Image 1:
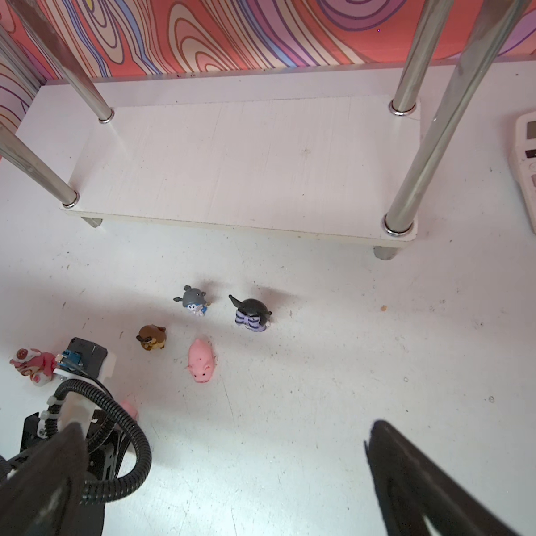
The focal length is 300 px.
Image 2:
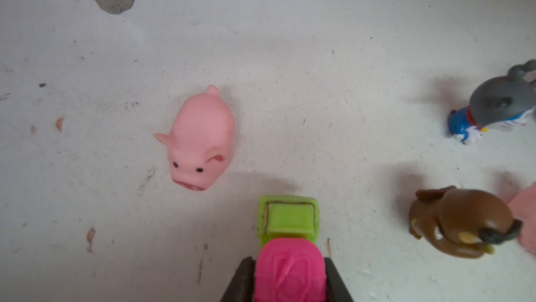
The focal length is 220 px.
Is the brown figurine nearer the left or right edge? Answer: Right.
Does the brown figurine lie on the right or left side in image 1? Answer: Left.
